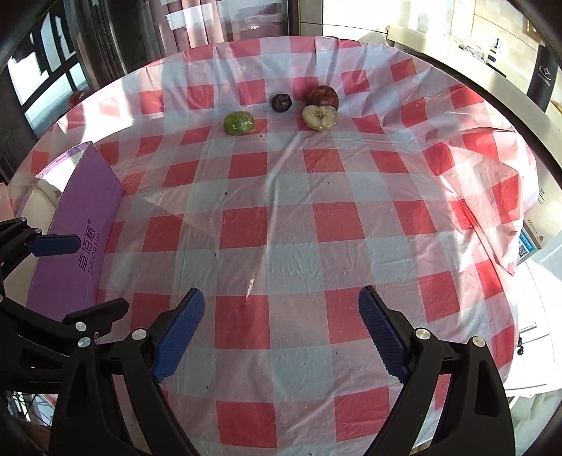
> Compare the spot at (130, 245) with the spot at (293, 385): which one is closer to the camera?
the spot at (293, 385)
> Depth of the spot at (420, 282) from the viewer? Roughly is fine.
roughly 21 centimeters
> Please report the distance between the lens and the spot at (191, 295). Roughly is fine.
roughly 10 centimeters
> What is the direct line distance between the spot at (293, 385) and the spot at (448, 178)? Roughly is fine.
roughly 37 centimeters
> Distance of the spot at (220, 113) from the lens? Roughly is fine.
roughly 40 centimeters
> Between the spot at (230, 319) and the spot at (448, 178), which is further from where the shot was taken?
the spot at (448, 178)
